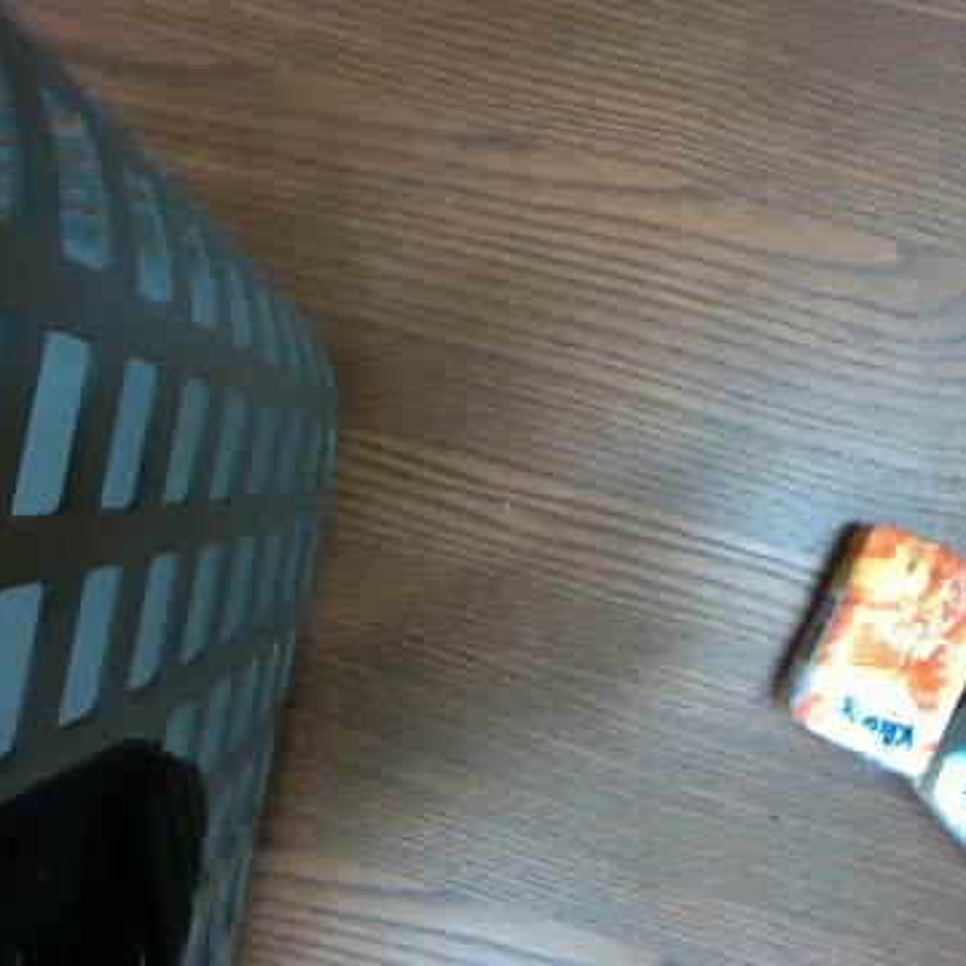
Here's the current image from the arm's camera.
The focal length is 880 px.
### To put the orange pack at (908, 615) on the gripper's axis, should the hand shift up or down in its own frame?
down

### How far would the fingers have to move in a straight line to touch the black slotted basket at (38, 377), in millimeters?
92mm

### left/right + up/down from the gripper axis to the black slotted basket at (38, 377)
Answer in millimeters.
left: 75mm and up: 34mm

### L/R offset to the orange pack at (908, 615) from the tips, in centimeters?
right: 10.7cm

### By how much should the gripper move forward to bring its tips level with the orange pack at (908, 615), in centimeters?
18.2cm

